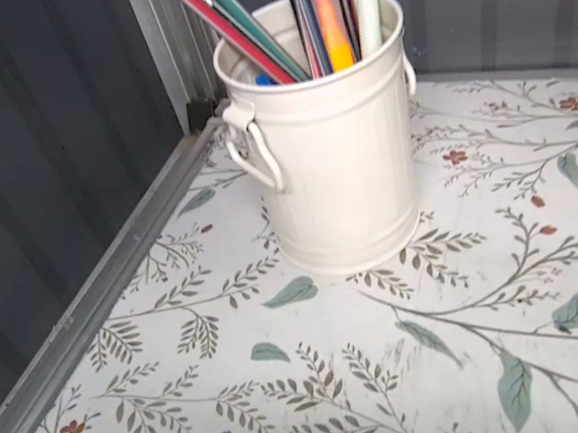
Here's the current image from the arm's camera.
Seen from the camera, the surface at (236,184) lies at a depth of 41 centimetres.
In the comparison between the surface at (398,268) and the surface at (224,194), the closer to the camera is the surface at (398,268).
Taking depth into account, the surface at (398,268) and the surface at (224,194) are 15 centimetres apart.
